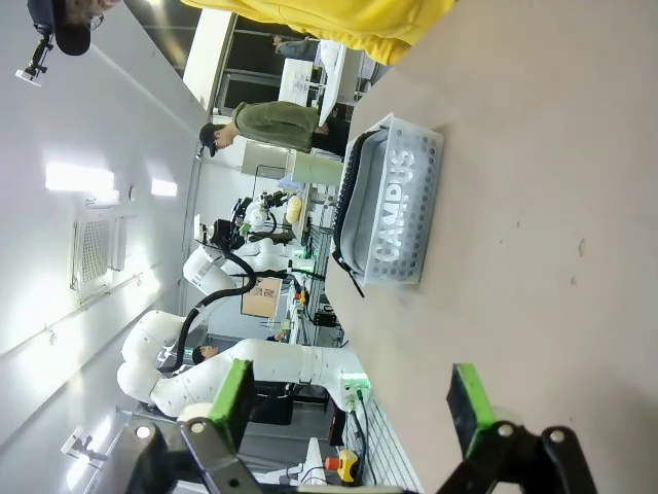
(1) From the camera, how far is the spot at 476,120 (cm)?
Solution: 39.2 cm
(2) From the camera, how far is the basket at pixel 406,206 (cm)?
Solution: 44.8 cm
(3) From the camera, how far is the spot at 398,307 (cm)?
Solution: 55.0 cm
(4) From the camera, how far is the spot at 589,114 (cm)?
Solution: 19.8 cm
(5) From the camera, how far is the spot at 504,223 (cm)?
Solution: 32.8 cm
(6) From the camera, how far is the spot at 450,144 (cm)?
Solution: 46.9 cm
